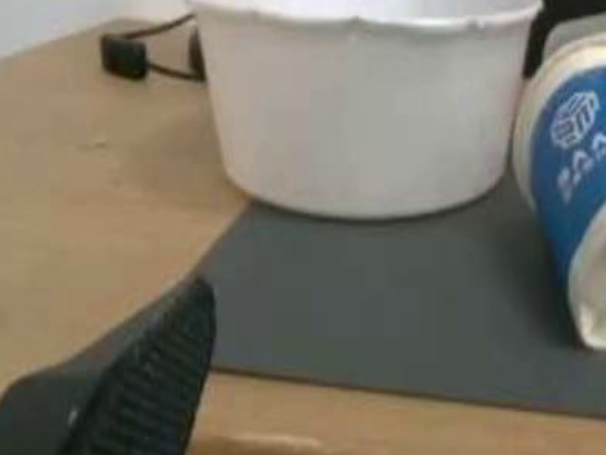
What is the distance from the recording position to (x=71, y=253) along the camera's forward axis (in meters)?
0.400

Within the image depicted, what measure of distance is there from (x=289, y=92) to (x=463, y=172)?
0.335 ft

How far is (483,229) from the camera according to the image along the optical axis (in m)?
0.408

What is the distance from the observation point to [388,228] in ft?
1.354

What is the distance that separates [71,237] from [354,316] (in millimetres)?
161

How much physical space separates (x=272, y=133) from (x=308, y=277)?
0.248 feet

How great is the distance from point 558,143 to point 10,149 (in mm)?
368

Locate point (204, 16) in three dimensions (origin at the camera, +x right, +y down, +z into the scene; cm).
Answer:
(-4.9, -8.4, 41.9)

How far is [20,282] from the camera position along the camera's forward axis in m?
0.375

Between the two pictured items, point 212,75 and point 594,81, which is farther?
point 212,75

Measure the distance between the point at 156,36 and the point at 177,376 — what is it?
76.6 cm

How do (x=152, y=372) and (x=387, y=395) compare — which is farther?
(x=387, y=395)

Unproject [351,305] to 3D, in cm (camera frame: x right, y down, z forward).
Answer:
(2.3, 2.7, 34.2)

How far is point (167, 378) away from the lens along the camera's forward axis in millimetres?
107

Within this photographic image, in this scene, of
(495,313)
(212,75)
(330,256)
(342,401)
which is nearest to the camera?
(342,401)

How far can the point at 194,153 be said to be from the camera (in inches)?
20.89

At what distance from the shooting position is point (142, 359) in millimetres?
100

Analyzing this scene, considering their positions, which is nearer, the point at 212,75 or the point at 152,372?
the point at 152,372

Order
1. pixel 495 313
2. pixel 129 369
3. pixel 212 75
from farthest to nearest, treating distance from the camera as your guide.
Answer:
pixel 212 75 → pixel 495 313 → pixel 129 369

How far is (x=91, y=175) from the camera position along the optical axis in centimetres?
49.8

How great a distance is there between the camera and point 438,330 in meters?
0.320

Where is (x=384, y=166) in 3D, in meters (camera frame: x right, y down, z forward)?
(0.044, -0.024, 0.403)

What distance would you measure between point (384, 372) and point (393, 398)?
14 millimetres
